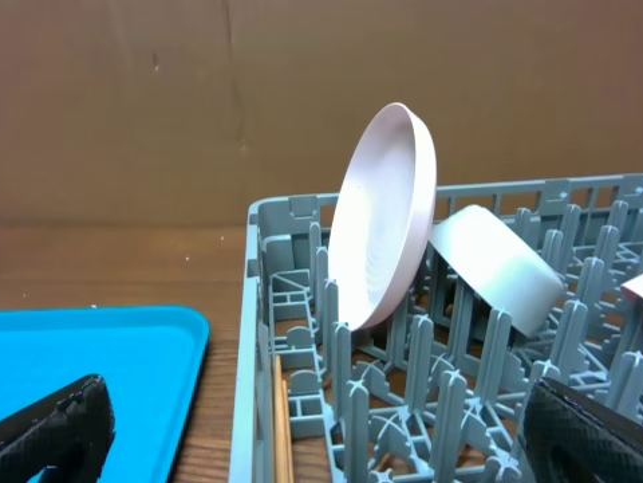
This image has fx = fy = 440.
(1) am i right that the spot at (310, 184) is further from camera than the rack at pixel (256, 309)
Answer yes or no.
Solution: Yes.
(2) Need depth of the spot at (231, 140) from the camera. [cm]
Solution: About 58.9 cm.
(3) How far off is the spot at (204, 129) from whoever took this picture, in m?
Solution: About 0.585 m.
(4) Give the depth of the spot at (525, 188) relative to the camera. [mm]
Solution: About 466 mm.
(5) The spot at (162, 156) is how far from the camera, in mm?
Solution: About 605 mm.
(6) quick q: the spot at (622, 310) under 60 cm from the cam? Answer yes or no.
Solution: Yes.
